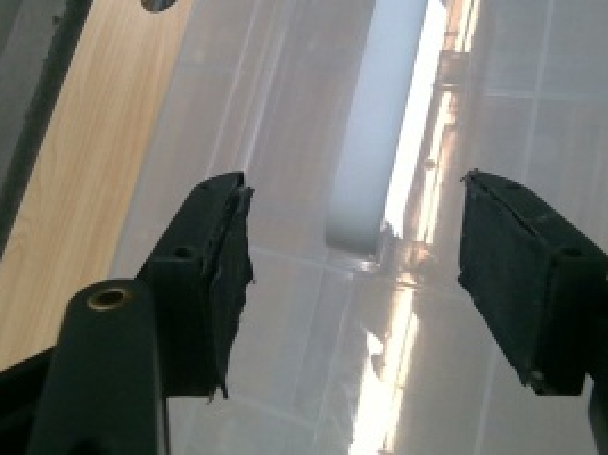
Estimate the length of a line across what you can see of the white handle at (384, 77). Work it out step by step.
Physical span ≈ 1.1 cm
Endpoints: (358, 72), (407, 83)
Apparent span = √((407 − 358)² + (83 − 72)²) = 50 px
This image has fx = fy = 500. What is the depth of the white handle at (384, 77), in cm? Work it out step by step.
Distance = focal length × physical span ÷ apparent span = 500 × 1.1 ÷ 50 = 11.0 cm
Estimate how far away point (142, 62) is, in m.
0.450
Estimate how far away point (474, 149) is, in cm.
31.9
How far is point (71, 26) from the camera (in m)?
1.407
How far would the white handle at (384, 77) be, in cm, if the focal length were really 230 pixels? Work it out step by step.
Distance = focal length × physical span ÷ apparent span = 230 × 1.1 ÷ 50 = 5.1 cm
